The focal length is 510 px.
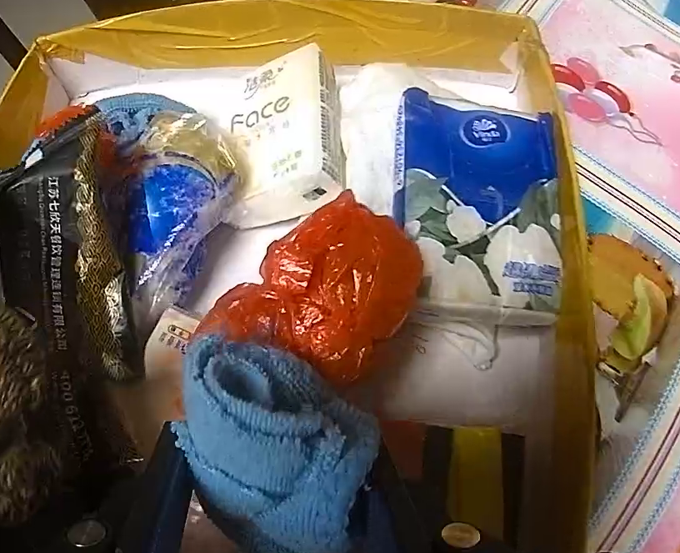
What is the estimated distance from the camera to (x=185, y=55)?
216 millimetres

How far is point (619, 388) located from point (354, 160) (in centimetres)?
12.7

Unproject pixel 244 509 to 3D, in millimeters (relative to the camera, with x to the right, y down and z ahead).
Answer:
(-18, 47, 95)

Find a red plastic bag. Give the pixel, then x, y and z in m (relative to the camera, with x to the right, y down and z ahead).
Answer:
(334, 294), at (-0.001, 0.004, 0.123)

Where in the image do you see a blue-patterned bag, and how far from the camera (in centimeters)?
(167, 211), 16.2 centimeters

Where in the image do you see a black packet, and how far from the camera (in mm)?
(59, 261), 140 mm

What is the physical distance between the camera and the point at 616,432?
158 mm

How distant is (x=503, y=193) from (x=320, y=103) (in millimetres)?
72

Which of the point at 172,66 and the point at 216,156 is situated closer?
the point at 216,156

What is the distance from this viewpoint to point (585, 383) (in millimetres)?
129

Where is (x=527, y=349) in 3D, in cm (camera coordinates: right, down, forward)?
(6.5, 2.4, 16.5)

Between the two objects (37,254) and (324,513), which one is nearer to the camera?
(324,513)

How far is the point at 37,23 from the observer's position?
1719 millimetres

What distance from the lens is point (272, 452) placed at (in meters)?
0.095

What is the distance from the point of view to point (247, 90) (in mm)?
197

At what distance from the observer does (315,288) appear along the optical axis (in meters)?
0.123

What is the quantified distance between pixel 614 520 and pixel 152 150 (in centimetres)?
21.3

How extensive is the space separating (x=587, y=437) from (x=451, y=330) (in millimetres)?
59

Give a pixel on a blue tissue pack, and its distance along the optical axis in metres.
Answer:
(484,194), 0.154 metres

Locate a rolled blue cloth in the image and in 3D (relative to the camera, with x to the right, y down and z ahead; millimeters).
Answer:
(276, 453), at (-12, 35, 95)

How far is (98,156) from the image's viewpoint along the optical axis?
0.154 meters
